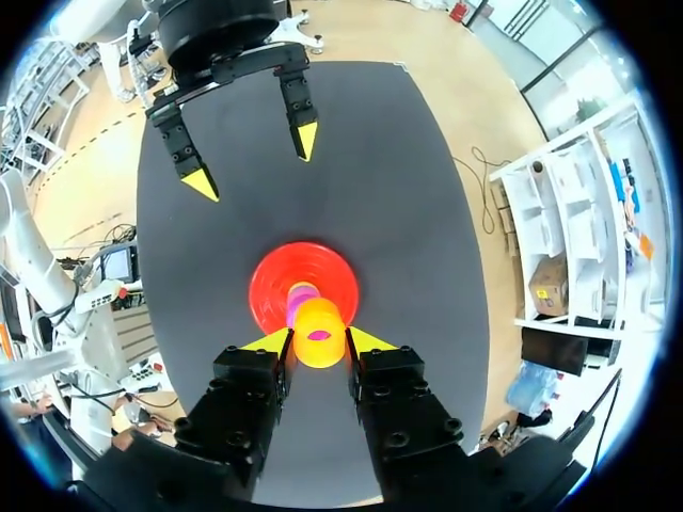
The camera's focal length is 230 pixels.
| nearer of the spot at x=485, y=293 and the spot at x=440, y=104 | the spot at x=485, y=293 |
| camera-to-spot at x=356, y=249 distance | 37 centimeters |
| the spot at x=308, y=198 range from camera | 37 centimeters |
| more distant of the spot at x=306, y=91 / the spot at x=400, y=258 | the spot at x=400, y=258 |
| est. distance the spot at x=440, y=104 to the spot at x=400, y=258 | 156 centimeters |
